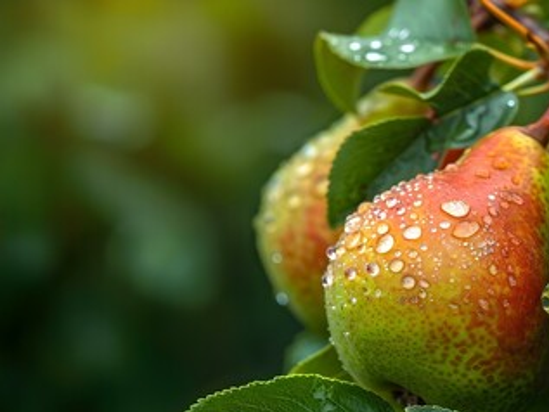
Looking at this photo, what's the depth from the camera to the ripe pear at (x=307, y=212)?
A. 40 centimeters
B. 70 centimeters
B. 70 centimeters
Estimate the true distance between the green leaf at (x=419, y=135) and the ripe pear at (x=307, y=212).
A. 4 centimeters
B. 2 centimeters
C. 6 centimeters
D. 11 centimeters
C. 6 centimeters
